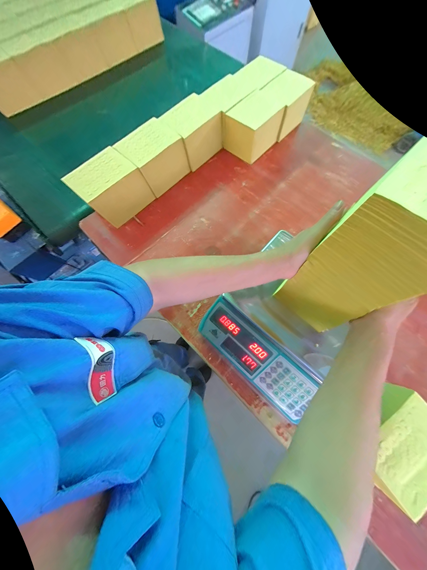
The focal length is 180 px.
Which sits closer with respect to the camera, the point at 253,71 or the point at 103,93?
the point at 253,71

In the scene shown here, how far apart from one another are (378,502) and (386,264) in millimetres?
490

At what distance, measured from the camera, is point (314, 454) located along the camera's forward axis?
22.7 centimetres

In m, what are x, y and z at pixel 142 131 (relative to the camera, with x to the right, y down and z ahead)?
(-0.203, -0.440, 0.519)

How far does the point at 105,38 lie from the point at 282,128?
85.4 centimetres

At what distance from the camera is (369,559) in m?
0.919

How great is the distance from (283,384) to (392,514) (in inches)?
12.34

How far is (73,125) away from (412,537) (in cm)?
148.5

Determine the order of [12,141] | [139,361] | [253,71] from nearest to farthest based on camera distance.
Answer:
1. [139,361]
2. [253,71]
3. [12,141]

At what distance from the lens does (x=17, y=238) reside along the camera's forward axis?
19.96 inches

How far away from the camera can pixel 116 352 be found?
197mm

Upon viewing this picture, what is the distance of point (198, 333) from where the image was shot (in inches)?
18.13

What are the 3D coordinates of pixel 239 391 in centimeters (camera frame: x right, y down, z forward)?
(6.0, 24.7, 41.8)

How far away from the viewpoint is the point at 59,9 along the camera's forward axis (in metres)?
0.701

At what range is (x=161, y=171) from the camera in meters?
0.536

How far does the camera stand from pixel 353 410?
0.750 ft

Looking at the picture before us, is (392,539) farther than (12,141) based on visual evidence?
No

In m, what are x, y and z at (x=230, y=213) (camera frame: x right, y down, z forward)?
(0.053, -0.228, 0.578)

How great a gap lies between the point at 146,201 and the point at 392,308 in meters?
0.637

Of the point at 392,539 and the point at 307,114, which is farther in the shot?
the point at 307,114

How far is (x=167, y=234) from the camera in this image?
555 mm

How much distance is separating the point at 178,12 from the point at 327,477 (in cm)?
232.9

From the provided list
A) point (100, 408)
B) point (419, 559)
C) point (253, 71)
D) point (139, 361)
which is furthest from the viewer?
point (253, 71)
